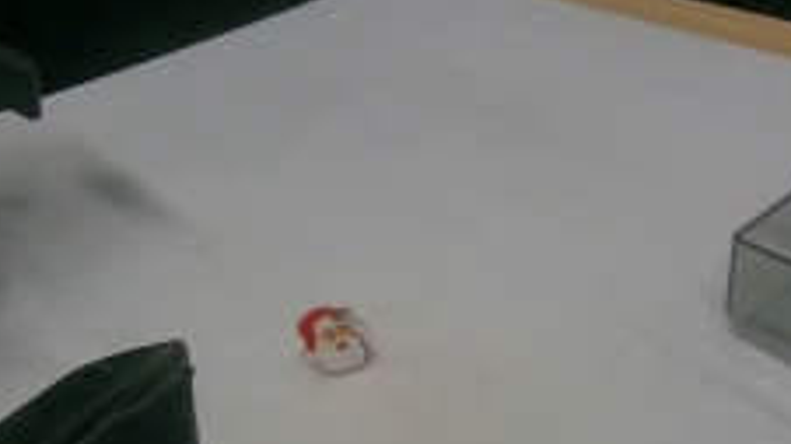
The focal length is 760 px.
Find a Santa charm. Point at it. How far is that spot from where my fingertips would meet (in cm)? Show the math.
Where the fingertips would meet: at (548, 372), depth ≈ 11.2 cm
Santa charm: at (334, 354), depth ≈ 27.5 cm
Forward = object depth − fingertip depth = 27.5 − 11.2 = 16.3 cm
Right of the fingertips ≈ -6.4 cm
Down from the fingertips ≈ 0.3 cm
Straight-line distance = √(forward² + right² + down²) = √(16.3² + (-6.4)² + 0.3²) = 17.5 cm
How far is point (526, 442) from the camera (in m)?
0.249
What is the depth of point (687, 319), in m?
0.285
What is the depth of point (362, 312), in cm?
30.6
